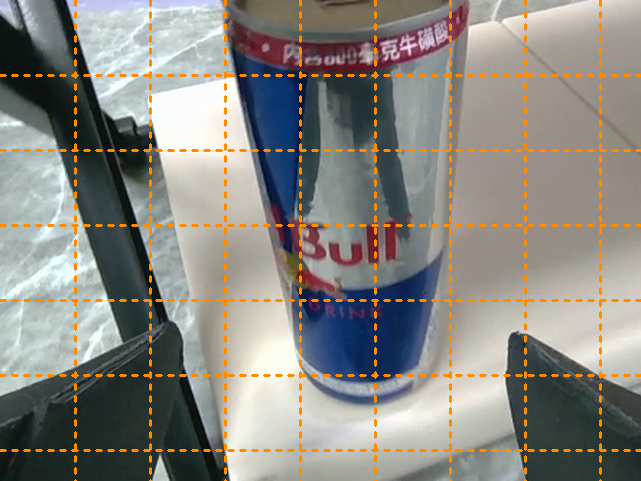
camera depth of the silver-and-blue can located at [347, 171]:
123 millimetres
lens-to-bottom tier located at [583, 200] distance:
256 millimetres
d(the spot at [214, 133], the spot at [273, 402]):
165 millimetres
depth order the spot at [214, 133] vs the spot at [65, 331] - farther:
The spot at [214, 133]
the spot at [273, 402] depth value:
201 millimetres
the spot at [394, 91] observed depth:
112 millimetres
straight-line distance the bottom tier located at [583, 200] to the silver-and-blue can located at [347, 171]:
177 millimetres
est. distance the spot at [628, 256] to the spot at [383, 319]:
136 millimetres
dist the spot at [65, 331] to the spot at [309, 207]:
181 millimetres
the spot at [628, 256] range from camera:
231 millimetres
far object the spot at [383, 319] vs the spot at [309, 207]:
The spot at [383, 319]
